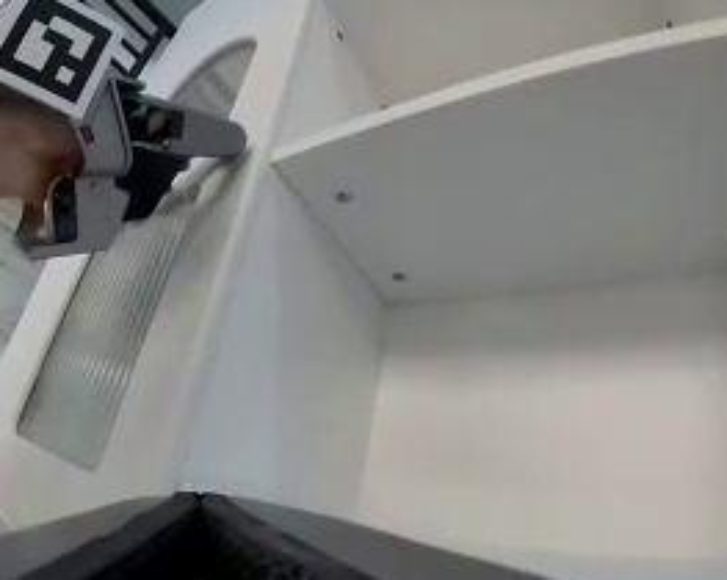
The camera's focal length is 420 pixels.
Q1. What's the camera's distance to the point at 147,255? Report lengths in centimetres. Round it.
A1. Around 31cm.

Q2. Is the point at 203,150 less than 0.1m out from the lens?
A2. No.

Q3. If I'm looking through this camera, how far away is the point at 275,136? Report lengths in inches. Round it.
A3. Its depth is about 13in.

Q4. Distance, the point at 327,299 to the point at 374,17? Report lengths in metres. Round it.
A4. My estimate is 0.38m.

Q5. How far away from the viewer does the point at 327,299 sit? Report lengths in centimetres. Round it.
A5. Looks like 37cm.

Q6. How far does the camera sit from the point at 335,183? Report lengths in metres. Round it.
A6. 0.33m, roughly.

